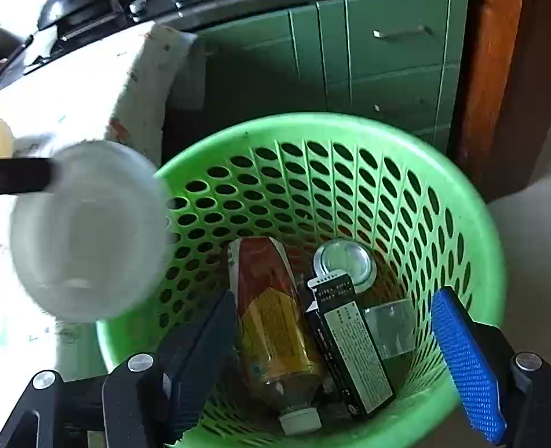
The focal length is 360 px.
> Checking: how far is the surface at 302,428 from my camera right now?
245mm or so.
> I'd like the distance from the camera to the surface at 229,114.
Close to 797mm.
> What is the depth value of the bottle @ 274,328?
282mm or so.
